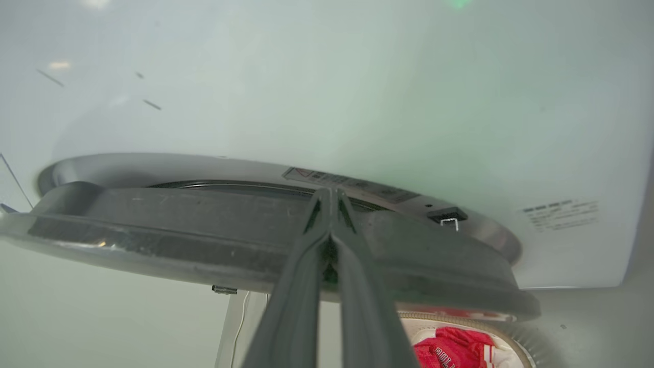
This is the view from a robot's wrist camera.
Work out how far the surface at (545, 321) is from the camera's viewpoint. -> ~18.1 inches.
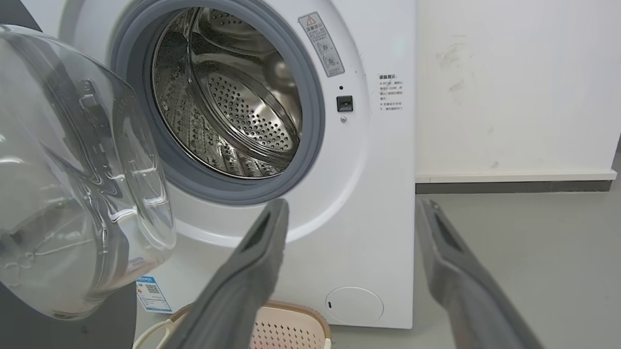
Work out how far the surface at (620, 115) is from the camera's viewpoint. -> ~33.5 inches.
